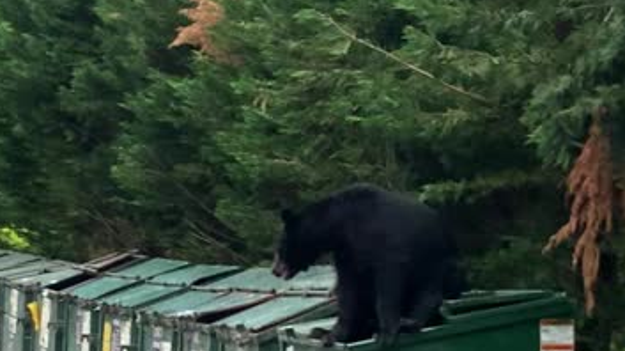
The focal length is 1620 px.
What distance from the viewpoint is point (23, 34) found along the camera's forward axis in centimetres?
2660

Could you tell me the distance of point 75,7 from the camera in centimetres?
2569

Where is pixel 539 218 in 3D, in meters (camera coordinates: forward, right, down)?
(9.98, 1.40, 0.27)

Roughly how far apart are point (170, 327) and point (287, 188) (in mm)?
2057

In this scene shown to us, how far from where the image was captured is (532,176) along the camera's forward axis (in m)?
9.55

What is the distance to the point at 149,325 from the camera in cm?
1295

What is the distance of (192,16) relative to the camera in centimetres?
1611

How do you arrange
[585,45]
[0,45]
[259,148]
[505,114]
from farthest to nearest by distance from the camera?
[0,45] → [259,148] → [505,114] → [585,45]

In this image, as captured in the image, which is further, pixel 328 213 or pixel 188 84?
pixel 188 84

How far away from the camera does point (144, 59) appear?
20.5m

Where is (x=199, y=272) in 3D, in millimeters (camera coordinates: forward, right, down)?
(14656, -1022, 871)

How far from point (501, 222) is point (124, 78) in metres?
12.9

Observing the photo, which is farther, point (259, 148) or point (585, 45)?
point (259, 148)

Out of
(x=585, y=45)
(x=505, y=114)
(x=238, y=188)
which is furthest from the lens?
(x=238, y=188)

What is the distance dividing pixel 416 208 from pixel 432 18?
1.31 m

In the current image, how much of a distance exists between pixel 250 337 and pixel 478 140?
1797 mm

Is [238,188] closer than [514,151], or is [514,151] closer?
[514,151]

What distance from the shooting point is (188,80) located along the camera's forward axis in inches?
665

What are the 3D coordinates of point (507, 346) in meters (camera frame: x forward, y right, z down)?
(8.02, 0.97, 0.85)

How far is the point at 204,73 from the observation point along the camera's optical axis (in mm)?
16240

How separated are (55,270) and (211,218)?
81.5 inches

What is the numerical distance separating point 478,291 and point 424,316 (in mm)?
1444

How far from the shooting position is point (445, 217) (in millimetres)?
10244
